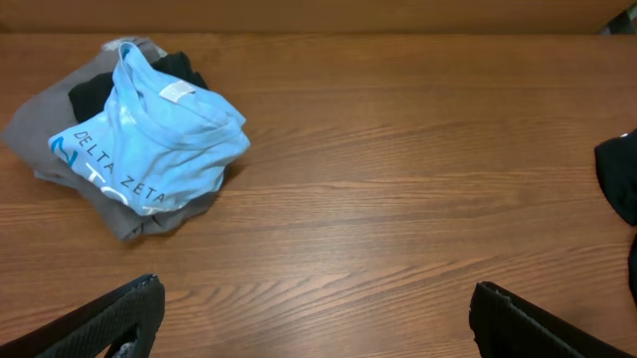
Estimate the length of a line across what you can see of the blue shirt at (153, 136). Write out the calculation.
Physical size: about 18.5 cm
Endpoints: (109, 196), (192, 85)
Apparent size = sqrt((192 - 109)^2 + (196 - 85)^2) = 139 px
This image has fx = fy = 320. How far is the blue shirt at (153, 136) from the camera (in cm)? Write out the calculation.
Depth = focal length * physical size / apparent size = 320 * 18.5 / 139 = 42.6 cm
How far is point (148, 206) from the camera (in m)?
0.428
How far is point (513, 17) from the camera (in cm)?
77.3
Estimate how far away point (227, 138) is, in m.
0.477
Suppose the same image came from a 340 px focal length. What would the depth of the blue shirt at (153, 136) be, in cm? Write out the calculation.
Depth = focal length * physical size / apparent size = 340 * 18.5 / 139 = 45.3 cm
